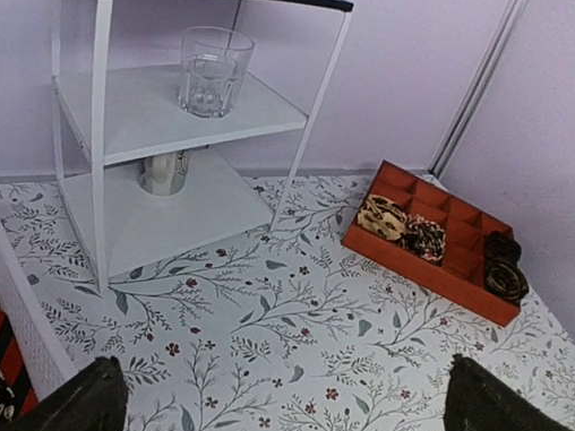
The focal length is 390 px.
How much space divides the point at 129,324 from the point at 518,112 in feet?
2.907

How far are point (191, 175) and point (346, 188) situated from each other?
0.326 metres

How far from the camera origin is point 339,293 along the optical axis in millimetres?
567

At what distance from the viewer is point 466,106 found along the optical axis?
880 mm

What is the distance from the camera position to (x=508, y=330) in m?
0.593

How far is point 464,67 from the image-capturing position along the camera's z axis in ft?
2.633

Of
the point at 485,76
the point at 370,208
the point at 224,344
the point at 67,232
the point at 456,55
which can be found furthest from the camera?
the point at 485,76

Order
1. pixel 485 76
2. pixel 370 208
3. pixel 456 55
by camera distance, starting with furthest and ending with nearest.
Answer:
pixel 485 76
pixel 456 55
pixel 370 208

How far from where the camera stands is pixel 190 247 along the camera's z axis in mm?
514

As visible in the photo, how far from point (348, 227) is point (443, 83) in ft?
1.414

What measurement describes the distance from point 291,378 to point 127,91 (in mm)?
404

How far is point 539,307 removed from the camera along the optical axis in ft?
2.177

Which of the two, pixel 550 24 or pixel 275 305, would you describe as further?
pixel 550 24

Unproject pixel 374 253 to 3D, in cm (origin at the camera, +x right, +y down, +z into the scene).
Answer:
(14.5, 6.5, 63.4)

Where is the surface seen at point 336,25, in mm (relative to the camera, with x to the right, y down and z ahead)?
(88, -332, 616)

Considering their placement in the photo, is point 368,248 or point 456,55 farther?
point 456,55

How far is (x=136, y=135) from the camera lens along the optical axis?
36.9cm

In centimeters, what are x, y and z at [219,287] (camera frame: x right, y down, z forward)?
(-9.3, 9.9, 51.6)

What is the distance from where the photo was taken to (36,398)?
12.46 inches

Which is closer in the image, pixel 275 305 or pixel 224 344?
pixel 224 344

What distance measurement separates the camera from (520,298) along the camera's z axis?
0.572 meters

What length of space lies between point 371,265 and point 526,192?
455 mm

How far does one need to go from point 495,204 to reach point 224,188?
65.6cm
